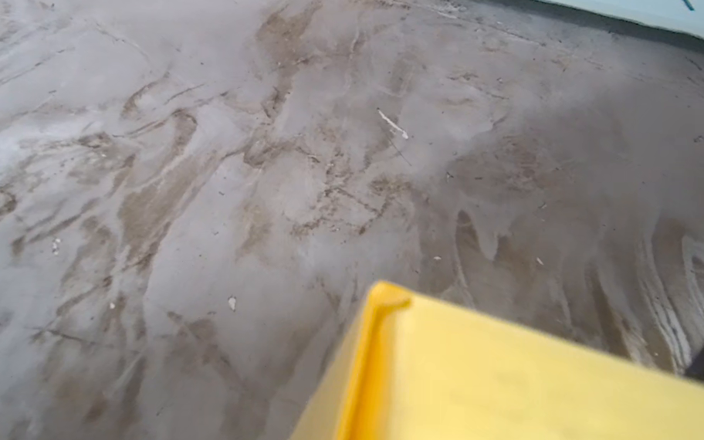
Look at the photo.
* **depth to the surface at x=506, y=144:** 10 inches
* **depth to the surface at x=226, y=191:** 7 inches
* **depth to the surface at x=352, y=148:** 9 inches
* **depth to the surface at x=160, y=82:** 8 inches
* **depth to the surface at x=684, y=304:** 9 inches
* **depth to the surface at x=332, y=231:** 7 inches
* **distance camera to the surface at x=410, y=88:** 10 inches
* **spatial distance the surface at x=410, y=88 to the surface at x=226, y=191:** 4 inches
